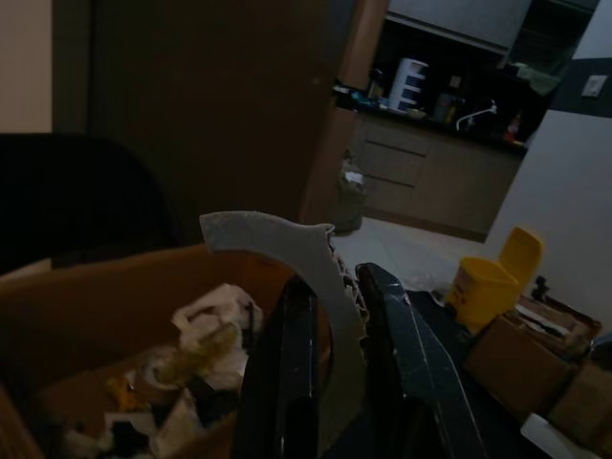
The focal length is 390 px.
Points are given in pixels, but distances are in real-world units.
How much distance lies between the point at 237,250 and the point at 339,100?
75.4cm

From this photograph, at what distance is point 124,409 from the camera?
48.4 cm

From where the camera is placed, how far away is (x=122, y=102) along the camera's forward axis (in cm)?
77.7

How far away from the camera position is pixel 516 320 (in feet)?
4.137

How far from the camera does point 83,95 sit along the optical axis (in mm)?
760

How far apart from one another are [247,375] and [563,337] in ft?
4.524

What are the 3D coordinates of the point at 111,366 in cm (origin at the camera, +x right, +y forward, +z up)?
(-30.2, 58.2, -21.1)

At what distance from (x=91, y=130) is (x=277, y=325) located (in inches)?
33.71

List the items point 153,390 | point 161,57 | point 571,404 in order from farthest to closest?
point 571,404 → point 161,57 → point 153,390

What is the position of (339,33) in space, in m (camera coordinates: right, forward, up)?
(0.052, 0.752, 0.371)

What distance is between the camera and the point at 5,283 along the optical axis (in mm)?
451

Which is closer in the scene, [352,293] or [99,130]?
[352,293]

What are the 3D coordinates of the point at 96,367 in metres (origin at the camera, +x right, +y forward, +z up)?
(-0.319, 0.570, -0.208)

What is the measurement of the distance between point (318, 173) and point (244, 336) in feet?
1.348

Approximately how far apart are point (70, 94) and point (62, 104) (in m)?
0.027

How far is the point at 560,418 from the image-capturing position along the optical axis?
1.087 m

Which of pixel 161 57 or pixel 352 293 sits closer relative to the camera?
pixel 352 293

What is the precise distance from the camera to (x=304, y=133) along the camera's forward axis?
0.804 m

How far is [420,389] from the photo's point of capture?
0.064 metres

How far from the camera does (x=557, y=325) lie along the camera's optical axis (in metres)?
1.202

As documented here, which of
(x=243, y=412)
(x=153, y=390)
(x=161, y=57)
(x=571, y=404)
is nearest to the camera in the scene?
(x=243, y=412)

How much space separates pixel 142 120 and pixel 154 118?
24 mm

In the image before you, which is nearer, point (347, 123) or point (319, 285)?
point (319, 285)
